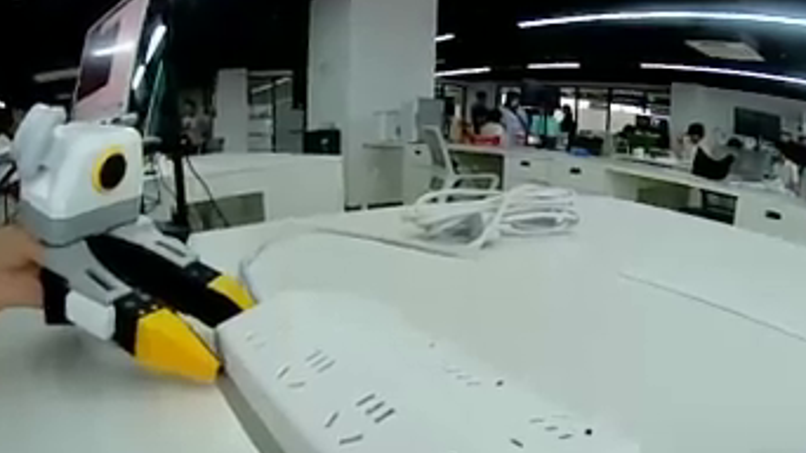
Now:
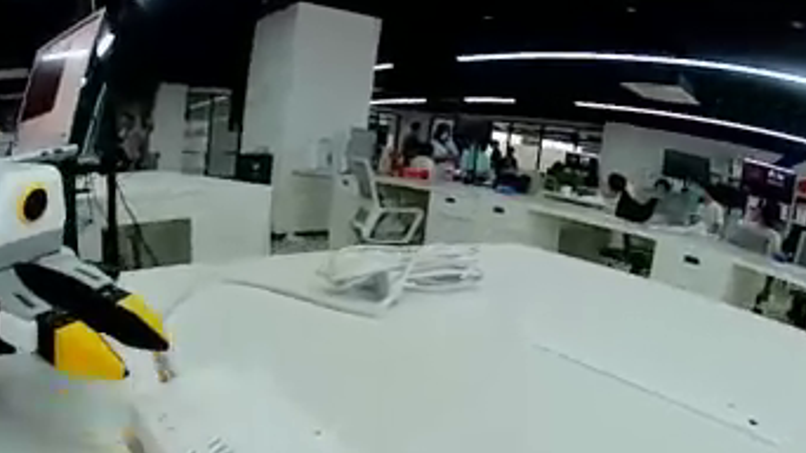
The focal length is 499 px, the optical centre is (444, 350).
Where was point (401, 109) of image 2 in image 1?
[466, 80]
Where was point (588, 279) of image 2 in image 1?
[682, 224]
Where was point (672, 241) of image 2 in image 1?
[753, 197]
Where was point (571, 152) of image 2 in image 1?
[640, 114]
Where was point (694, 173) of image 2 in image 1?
[765, 131]
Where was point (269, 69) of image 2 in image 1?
[328, 46]
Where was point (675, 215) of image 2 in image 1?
[750, 174]
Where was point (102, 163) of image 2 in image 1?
[166, 146]
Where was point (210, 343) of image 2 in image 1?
[293, 286]
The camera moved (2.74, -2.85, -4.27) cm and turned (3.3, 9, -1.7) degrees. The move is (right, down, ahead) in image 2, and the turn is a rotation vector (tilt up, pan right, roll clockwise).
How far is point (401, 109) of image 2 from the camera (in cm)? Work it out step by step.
Same point in image 1: (466, 80)
Lens distortion: too large to triangulate
Depth ≈ 569.1 cm
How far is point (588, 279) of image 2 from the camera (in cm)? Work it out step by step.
Same point in image 1: (682, 224)
Lens distortion: too large to triangulate
Depth ≈ 88.0 cm
